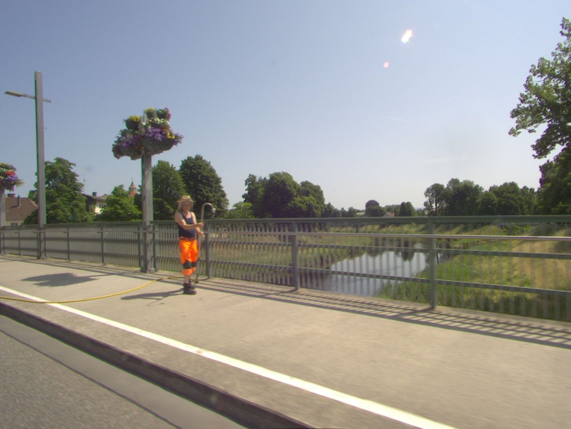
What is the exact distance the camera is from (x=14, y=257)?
14.6 meters

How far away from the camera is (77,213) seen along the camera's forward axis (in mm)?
54514

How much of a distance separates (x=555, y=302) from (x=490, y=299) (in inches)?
187

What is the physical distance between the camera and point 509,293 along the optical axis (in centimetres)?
3196

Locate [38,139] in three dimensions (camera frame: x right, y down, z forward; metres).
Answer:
(-9.58, -2.79, 14.27)

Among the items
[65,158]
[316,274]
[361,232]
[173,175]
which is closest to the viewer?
[361,232]

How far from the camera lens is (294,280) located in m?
6.47

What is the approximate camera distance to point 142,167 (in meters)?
9.51

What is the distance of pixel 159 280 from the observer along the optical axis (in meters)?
8.07

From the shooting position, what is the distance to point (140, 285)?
7.47 meters

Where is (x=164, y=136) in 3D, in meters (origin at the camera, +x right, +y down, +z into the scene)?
(-2.98, -1.86, 8.92)

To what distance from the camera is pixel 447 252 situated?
15.7 ft

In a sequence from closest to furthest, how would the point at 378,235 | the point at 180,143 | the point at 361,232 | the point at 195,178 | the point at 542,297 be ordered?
the point at 378,235, the point at 361,232, the point at 180,143, the point at 542,297, the point at 195,178

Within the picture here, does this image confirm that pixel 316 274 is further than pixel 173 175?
No

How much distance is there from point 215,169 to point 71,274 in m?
68.8

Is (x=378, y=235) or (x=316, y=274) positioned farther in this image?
(x=316, y=274)

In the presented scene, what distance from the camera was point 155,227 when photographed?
9.37 meters

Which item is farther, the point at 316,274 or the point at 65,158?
the point at 65,158

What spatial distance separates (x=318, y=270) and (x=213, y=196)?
69.5m

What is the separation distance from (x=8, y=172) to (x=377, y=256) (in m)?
18.3

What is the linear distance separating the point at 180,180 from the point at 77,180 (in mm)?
17329

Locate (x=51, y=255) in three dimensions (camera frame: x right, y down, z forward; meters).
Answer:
(-8.76, 1.49, 13.68)

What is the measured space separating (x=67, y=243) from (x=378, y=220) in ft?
38.6
